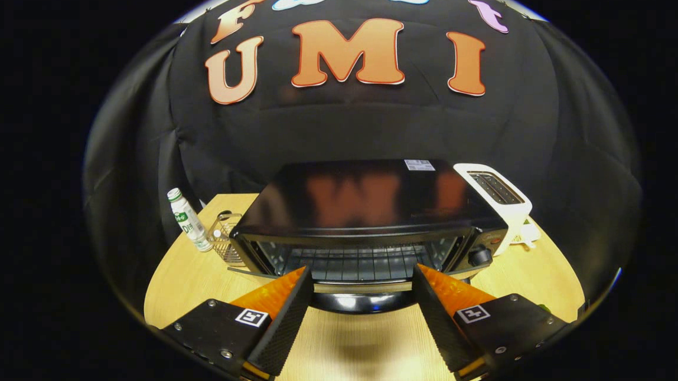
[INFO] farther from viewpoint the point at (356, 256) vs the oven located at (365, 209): The point at (356, 256)
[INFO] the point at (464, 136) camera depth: 52.4 centimetres
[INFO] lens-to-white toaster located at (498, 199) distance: 25.1 centimetres
